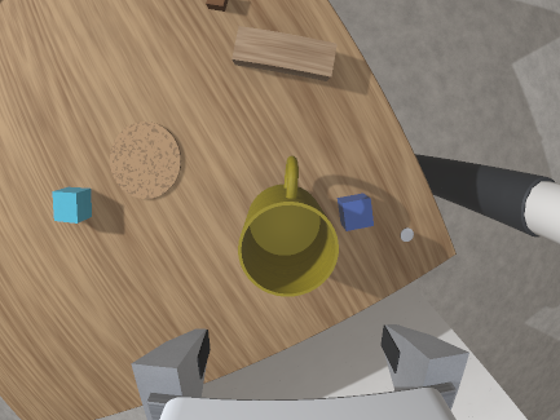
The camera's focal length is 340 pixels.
Q1. Give me the difference in range between the mug at (287, 239) and the block at (283, 53), the first being farther. A rough figure will do.
A1. about 72 mm

Q2. Work out how far the surface at (312, 366) is from the camera's viewpoint. A rough figure will do.
A2. about 888 mm

Q3. Give me the range from the camera to the cube at (356, 212). A rough figure will do.
A3. about 374 mm

Q4. For my depth test, please say which of the surface at (441, 21) and the coin at (406, 234) is the farther object.
A4. the surface at (441, 21)

Q5. depth of the surface at (115, 153)
A rough figure will do.
A5. about 383 mm

Q6. Camera distance of the surface at (186, 140)? A rough figure will do.
A6. about 386 mm

